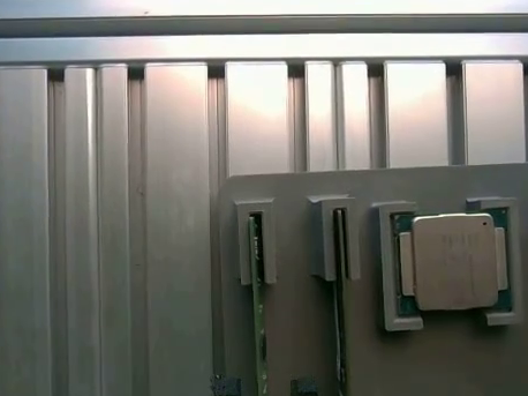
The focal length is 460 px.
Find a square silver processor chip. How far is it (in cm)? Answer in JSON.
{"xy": [455, 269], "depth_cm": 20.4}
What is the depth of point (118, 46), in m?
0.224
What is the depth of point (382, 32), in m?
0.228
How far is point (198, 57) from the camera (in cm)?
22.5
